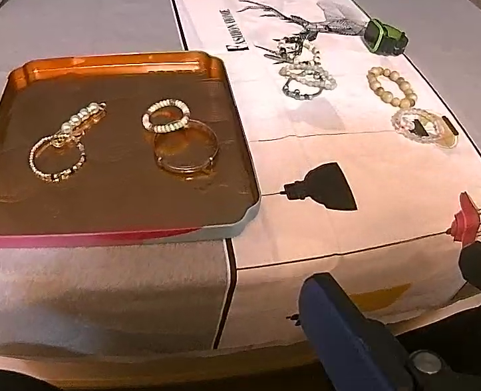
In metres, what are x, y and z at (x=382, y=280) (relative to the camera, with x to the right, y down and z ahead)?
(0.139, 0.081, 0.371)

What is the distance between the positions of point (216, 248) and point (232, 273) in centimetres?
2.4

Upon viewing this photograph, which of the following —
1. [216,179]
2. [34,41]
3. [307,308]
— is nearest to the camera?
[307,308]

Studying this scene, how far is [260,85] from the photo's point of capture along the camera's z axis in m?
0.460

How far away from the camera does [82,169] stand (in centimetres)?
35.4

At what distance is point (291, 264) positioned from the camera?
32.2cm

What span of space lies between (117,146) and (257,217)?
149 millimetres

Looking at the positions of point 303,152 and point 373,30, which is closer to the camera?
point 303,152

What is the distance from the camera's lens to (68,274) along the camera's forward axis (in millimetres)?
288

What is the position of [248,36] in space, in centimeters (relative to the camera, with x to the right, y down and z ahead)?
(1.7, -21.5, 53.4)

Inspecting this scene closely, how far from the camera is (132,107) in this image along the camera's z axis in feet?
1.366

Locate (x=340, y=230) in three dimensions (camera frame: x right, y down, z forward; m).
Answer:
(0.086, 0.031, 0.345)

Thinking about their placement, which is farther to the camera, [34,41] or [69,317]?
[34,41]

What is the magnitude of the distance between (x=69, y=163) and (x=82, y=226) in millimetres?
76

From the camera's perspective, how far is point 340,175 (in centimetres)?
38.4

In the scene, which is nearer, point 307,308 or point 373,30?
point 307,308

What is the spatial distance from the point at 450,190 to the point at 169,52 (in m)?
0.354

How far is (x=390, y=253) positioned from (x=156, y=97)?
289 mm

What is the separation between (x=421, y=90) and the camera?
49.7 centimetres

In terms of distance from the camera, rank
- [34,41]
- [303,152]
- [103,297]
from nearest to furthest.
1. [103,297]
2. [303,152]
3. [34,41]

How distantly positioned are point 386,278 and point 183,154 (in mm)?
227

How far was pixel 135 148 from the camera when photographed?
1.245ft

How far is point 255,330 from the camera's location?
15.62 inches
